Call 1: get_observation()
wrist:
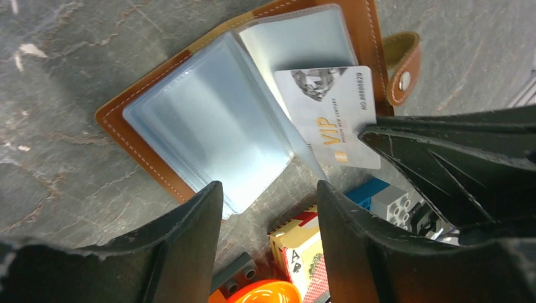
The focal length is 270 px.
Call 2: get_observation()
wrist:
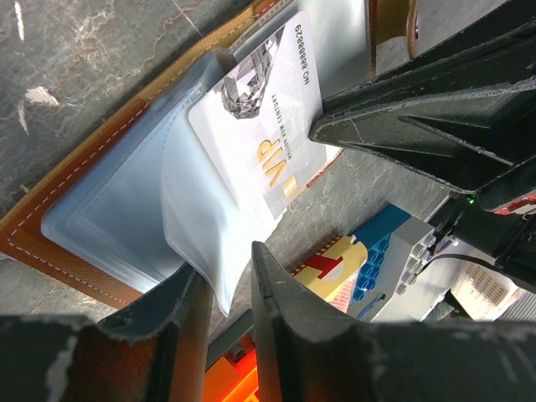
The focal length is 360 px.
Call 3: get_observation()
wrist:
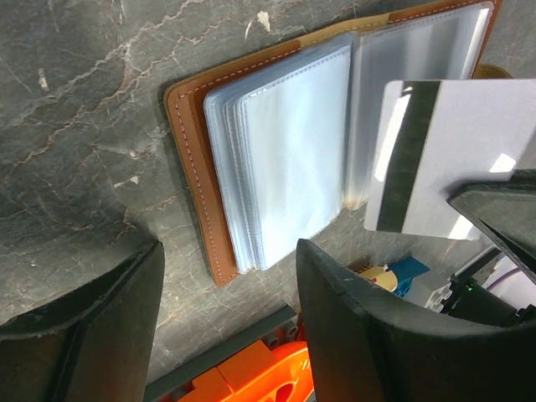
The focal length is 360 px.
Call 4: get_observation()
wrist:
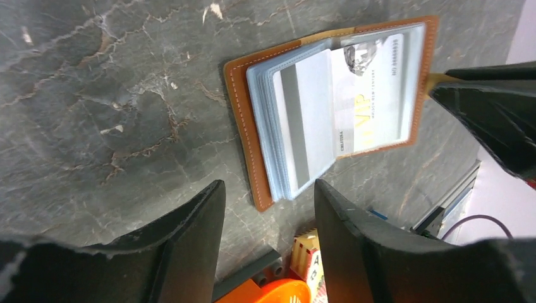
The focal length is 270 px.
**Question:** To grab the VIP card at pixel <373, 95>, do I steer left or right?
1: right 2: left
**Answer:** 1

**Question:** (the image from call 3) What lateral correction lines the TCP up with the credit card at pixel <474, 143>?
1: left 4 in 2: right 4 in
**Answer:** 2

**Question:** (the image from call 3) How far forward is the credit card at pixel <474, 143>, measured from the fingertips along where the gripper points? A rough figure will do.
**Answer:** 1 in.

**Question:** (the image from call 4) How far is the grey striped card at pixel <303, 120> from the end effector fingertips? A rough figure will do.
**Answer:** 2 in.

